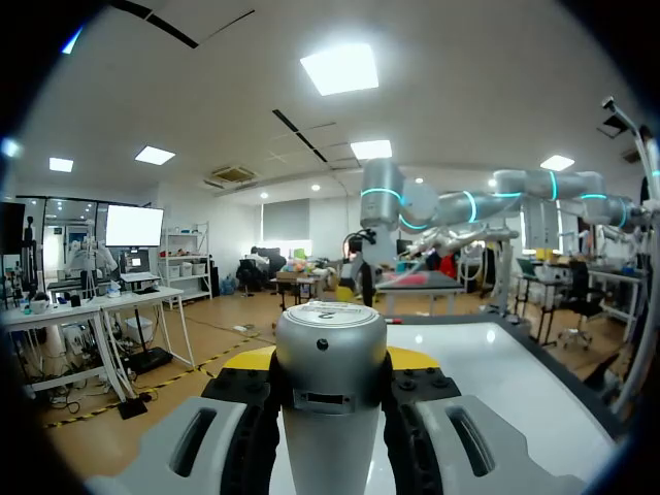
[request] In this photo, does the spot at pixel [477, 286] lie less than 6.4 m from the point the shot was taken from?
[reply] yes
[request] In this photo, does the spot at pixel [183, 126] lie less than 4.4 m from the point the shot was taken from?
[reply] yes
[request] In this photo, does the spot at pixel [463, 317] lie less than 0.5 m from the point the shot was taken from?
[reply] no
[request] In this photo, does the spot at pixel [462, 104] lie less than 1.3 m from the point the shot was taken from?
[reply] no
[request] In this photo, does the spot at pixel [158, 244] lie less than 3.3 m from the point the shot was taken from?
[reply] yes
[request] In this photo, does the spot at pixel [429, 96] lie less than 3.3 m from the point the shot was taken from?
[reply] yes
